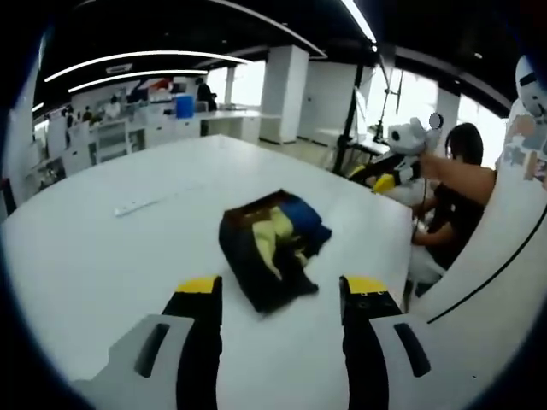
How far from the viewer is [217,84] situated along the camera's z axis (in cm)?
505.5

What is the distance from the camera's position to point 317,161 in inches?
131.75

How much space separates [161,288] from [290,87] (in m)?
4.29

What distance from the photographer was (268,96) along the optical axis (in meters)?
3.78

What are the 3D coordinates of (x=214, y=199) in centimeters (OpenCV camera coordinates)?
(-16.8, -0.7, 44.6)

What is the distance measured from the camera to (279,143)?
13.337ft

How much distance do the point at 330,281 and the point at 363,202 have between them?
0.35 metres

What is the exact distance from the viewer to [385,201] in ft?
1.90

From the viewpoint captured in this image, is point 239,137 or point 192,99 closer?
point 192,99

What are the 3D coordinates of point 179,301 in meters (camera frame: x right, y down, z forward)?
(-0.052, 0.051, 0.072)

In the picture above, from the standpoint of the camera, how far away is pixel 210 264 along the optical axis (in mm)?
274

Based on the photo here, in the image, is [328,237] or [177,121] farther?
[177,121]

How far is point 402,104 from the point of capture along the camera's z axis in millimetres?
3049

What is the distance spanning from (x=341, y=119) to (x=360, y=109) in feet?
12.73

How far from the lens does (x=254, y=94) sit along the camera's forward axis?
14.810 ft

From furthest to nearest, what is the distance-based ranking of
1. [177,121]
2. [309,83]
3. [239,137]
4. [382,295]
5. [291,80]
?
[309,83], [291,80], [239,137], [177,121], [382,295]

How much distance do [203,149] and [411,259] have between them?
44.63 inches
